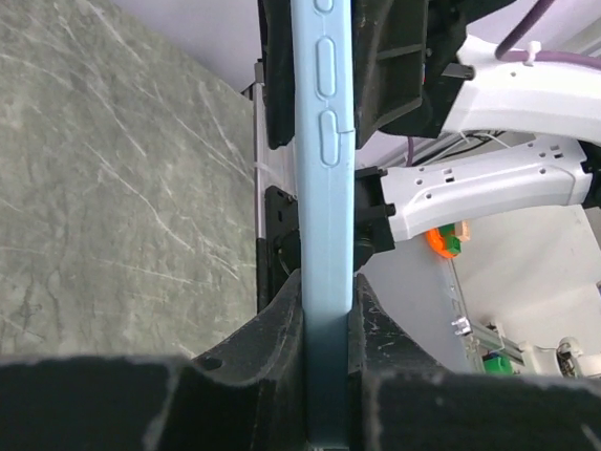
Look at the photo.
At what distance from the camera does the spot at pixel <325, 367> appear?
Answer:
~10.4 centimetres
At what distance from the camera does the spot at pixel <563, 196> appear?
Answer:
~40.3 centimetres
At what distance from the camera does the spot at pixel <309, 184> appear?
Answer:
~10.0 centimetres
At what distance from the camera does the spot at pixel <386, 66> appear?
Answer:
~18.3 centimetres
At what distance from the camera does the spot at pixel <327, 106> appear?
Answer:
~9.4 centimetres
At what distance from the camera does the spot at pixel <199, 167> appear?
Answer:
~50.6 centimetres
